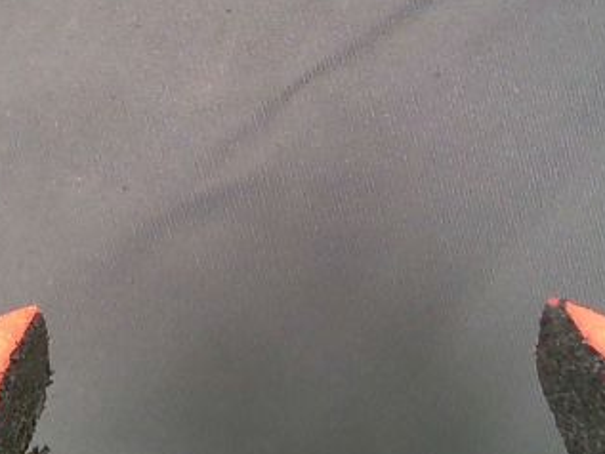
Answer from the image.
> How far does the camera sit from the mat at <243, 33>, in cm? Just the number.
19.0
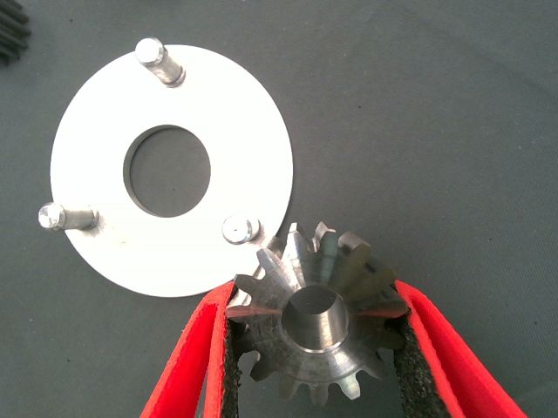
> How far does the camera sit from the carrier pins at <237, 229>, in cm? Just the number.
15.1
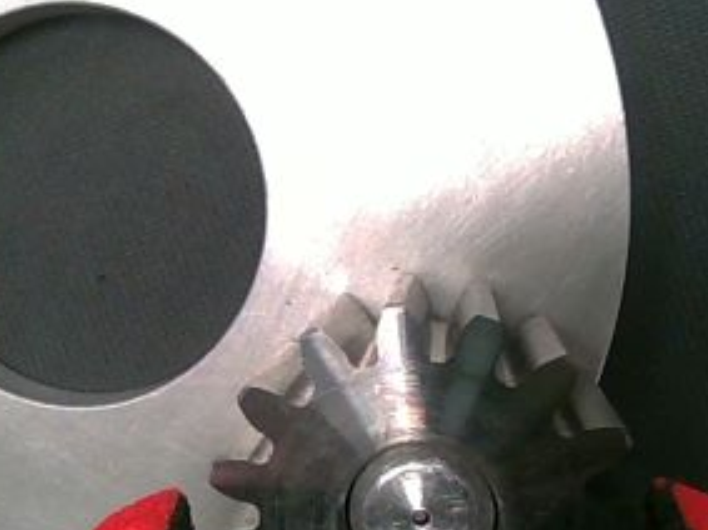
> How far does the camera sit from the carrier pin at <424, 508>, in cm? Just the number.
8.8
